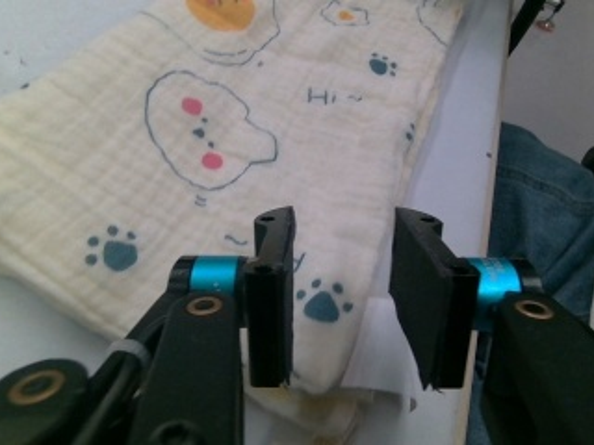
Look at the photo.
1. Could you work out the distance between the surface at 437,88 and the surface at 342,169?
91 mm
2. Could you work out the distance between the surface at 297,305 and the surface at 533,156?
304 mm
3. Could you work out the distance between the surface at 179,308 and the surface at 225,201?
88 mm
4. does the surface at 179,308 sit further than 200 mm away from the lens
nope
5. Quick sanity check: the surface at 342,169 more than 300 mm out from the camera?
nope
